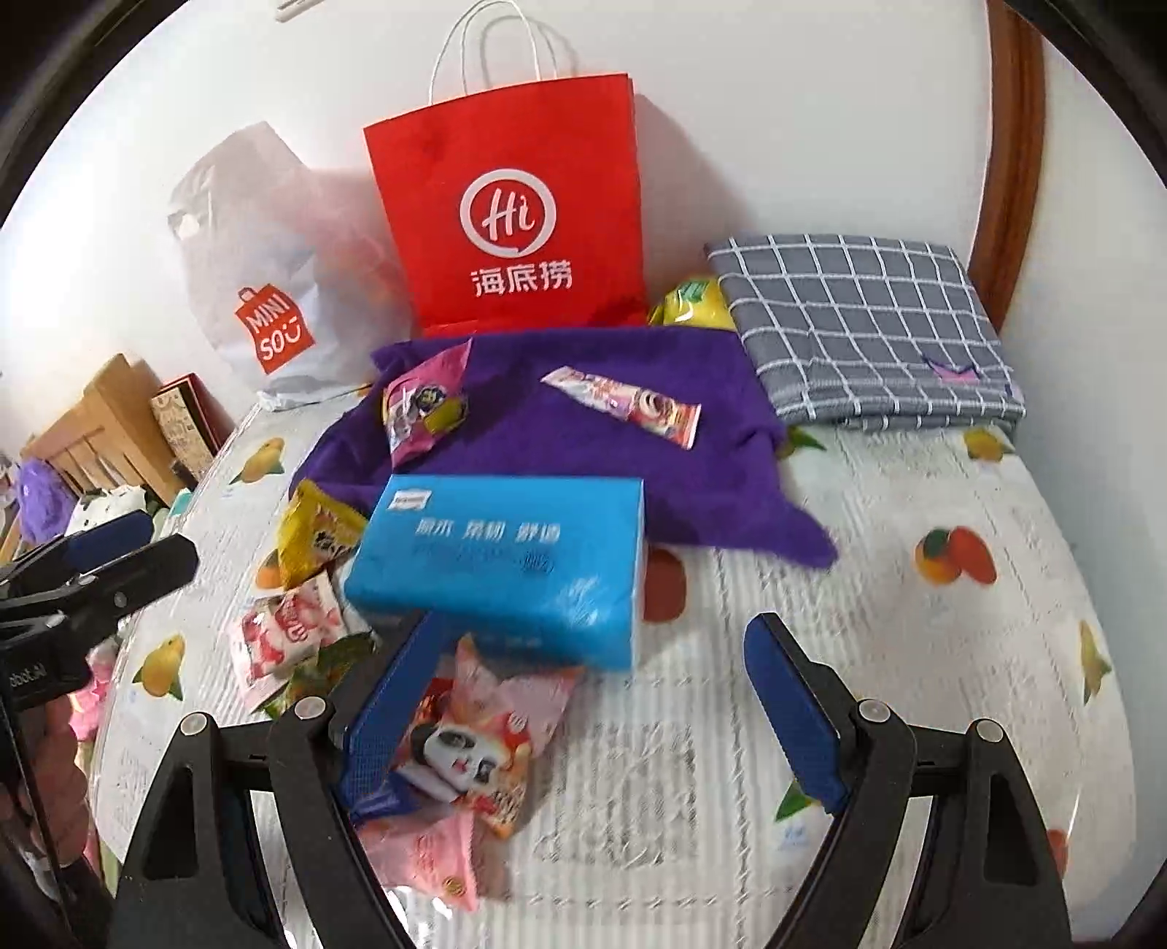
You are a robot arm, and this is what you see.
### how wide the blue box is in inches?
4 inches.

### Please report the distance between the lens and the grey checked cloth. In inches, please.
14 inches.

